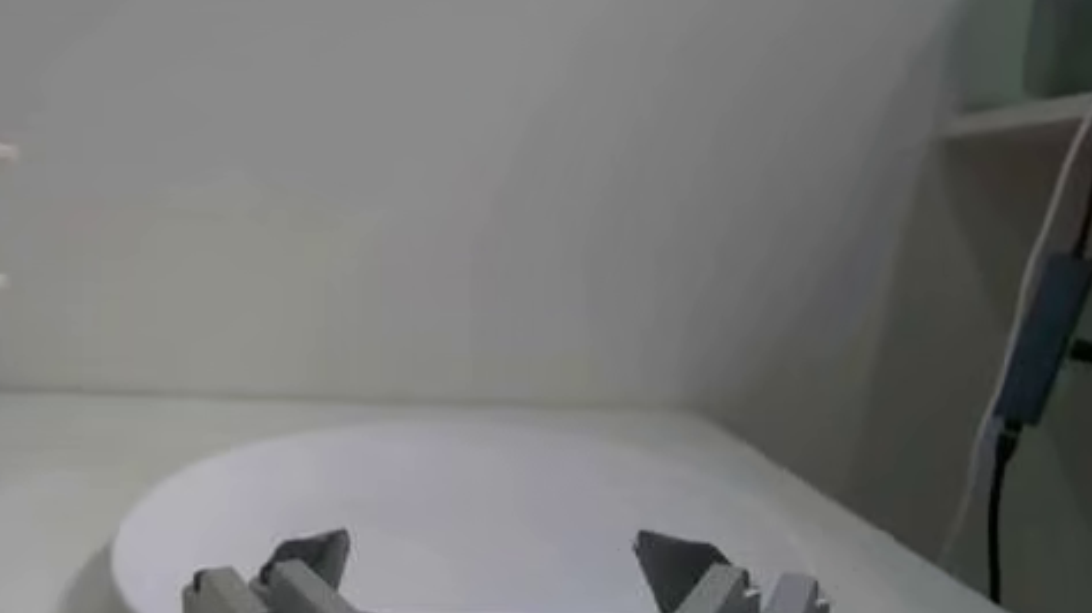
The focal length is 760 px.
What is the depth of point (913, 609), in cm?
36.0
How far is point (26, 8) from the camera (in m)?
0.604
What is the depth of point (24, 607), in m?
0.319
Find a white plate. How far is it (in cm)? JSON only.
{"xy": [489, 512], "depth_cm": 44.5}
